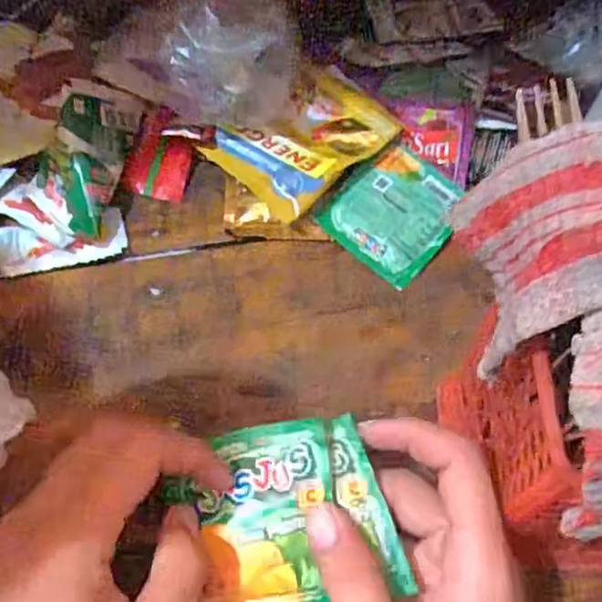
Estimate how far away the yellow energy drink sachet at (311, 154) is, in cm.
40.5
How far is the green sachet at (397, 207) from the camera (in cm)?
39.7
